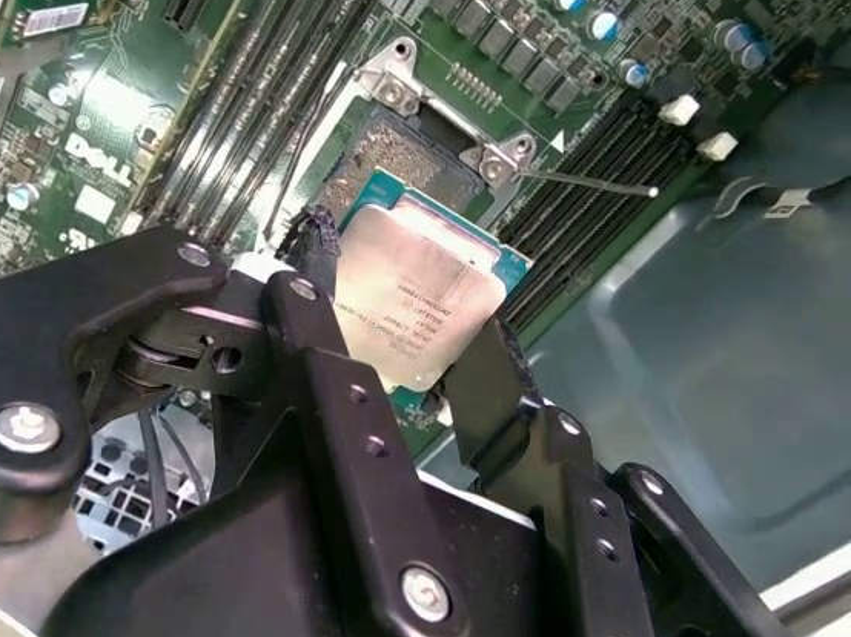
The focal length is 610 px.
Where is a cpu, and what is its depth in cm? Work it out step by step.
Location: (413, 293)
Edge pixels: (341, 247), (475, 332)
Size in the image = √((475 − 341)² + (332 − 247)²) = 159 px
Real size ≈ 4.1 cm
Distance = focal length × real size / size in the image = 610 × 4.1 / 159 = 15.7 cm
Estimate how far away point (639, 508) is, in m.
0.111
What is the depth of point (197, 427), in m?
0.322
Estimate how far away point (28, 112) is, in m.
0.223
